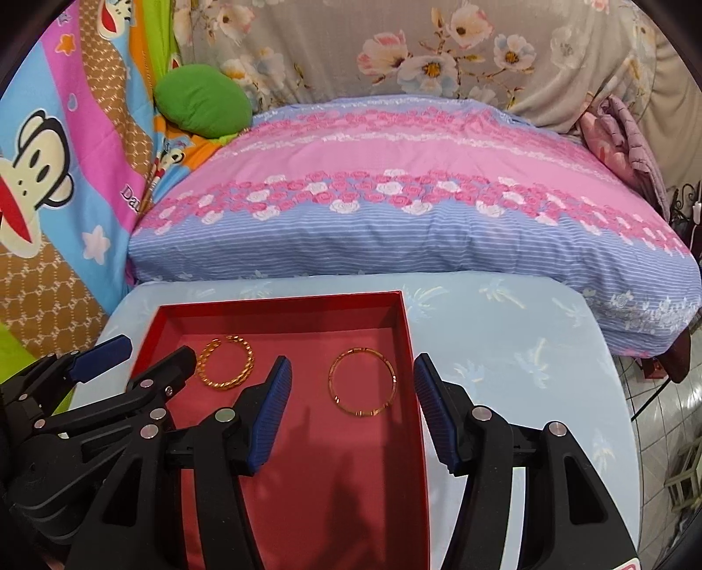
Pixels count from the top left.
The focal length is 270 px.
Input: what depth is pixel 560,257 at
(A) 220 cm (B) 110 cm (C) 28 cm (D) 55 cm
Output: C
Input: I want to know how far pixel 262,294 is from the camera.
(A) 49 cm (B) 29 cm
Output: B
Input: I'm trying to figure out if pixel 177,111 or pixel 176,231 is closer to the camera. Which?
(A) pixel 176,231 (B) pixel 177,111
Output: A
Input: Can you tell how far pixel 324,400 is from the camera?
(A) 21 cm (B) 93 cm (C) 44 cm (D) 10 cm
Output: A
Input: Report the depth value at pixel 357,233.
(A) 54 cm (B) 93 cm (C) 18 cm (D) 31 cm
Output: D
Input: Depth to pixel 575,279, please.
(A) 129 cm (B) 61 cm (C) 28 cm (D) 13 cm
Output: C
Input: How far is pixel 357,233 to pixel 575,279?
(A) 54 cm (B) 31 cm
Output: B
